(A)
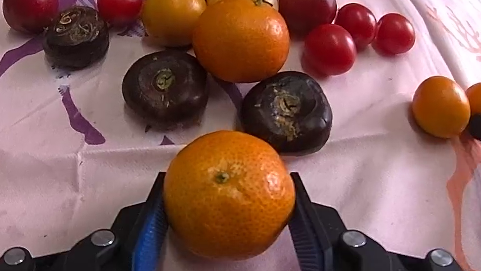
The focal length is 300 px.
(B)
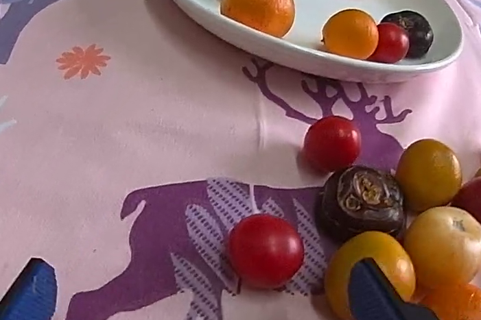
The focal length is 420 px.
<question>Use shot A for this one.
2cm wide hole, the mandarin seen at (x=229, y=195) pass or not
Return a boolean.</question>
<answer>False</answer>
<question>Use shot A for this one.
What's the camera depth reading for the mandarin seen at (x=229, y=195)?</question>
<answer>About 8.7cm from the camera.</answer>
